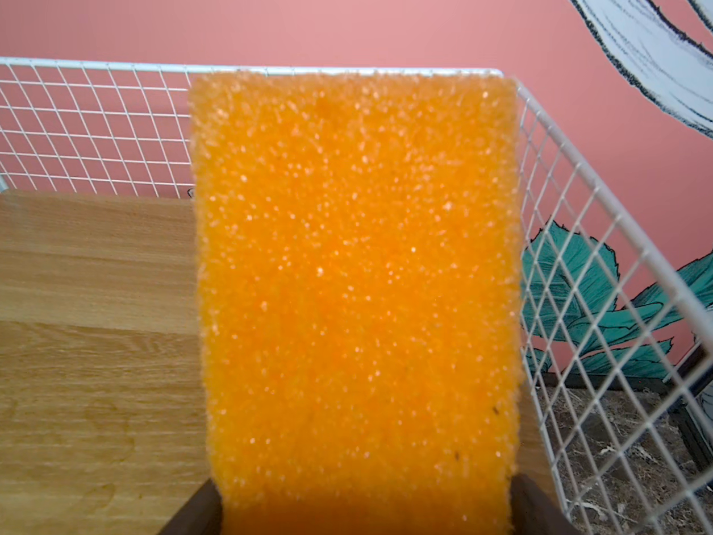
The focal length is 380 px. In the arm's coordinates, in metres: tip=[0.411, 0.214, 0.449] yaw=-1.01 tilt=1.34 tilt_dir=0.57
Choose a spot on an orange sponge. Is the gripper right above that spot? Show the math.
Orange sponge: at (356, 277)
Going straight down, the gripper lands at: (360, 495)
Offset right in the picture: about 0.002 m
Offset up in the picture: about 0.011 m
Picture right, in the arm's axes = (cos(yaw), sin(yaw)) = (cos(-1.01), sin(-1.01)) = (0.532, -0.847)
Picture up, in the arm's axes = (-sin(yaw), cos(yaw)) = (0.847, 0.532)
Move = offset right * picture right + offset up * picture up = 0.002 * (0.532, -0.847) + 0.011 * (0.847, 0.532) = (0.010, 0.004) m
Target = tip + move = (0.411, 0.214) + (0.010, 0.004) = (0.421, 0.218) m
Length of the move = sqrt(0.010^2 + 0.004^2) = 0.011 m
Lined up (within 0.02 m)? 0.011 < 0.02, so yes
